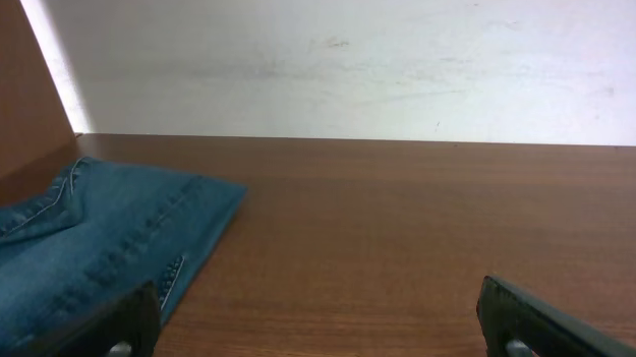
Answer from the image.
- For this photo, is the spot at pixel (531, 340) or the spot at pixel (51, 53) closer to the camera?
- The spot at pixel (531, 340).
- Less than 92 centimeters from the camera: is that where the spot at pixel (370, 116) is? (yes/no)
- Yes.
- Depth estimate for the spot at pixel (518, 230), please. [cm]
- 38.4 centimeters.
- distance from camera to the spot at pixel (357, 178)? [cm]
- 50.0 centimeters.
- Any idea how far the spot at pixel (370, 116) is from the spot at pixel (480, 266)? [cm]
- 34.3 centimeters.
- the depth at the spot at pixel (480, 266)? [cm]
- 33.5 centimeters.
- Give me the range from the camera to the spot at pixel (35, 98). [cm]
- 57.3 centimeters.
